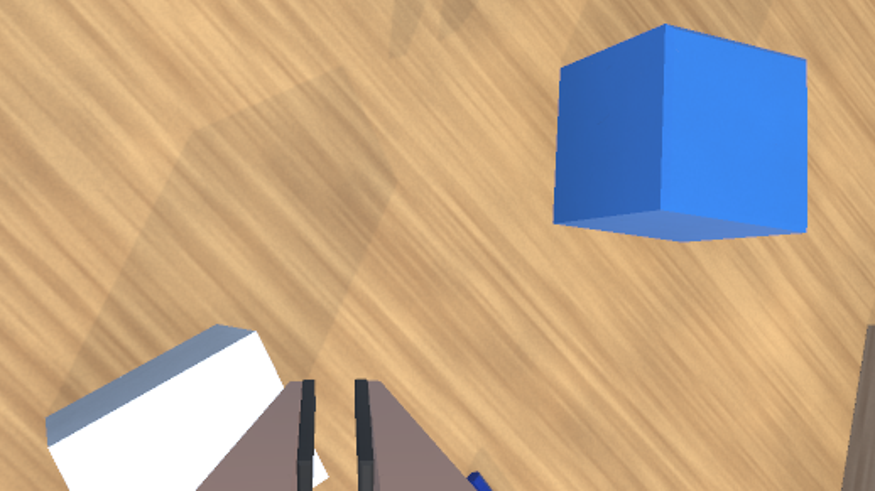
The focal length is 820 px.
Query: In which direction and by how much should the end effector translate sideways to align with the block at [168, 417]? Roughly is fine.
Result: Roughly 31 millimeters left.
Query: In which direction and by how much should the end effector translate sideways to align with the cube at [683, 139]? Roughly is fine.
Result: Roughly 81 millimeters right.
Query: In which direction and by how much should the end effector translate sideways to align with the point at [63, 112]? Roughly is fine.
Result: Roughly 61 millimeters left.
Query: In which direction and by how much should the end effector translate sideways to align with the point at [168, 328]? Roughly is fine.
Result: Roughly 38 millimeters left.
Query: How far up or down in the gripper frame must the TCP shift to be aligned with the cube at [683, 139]? Roughly is fine.
Result: Looks like 35 millimeters up.
